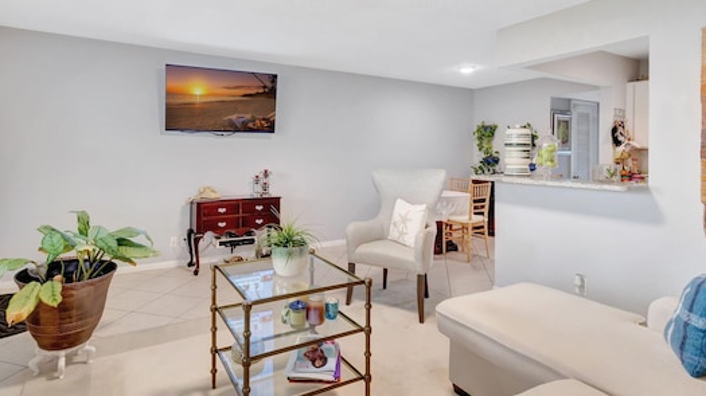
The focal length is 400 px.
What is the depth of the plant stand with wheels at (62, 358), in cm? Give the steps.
Edge pixels: (28, 364), (92, 359)
Real span ≈ 35.6 cm
Span in pixels = sqrt((92 - 28)^2 + (364 - 359)^2) = 64 px
Depth = focal length * real span / span in pixels = 400 * 35.6 / 64 = 222.5 cm
